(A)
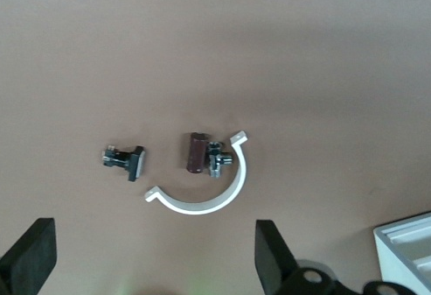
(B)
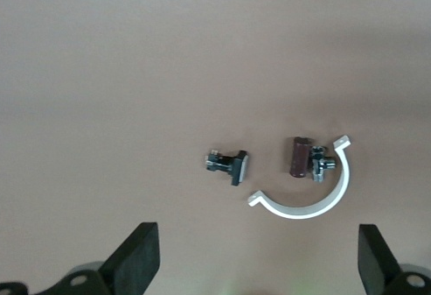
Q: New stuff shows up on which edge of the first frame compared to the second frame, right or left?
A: Right.
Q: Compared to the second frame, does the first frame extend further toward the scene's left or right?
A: Right.
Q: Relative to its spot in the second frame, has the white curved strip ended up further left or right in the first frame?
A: Left.
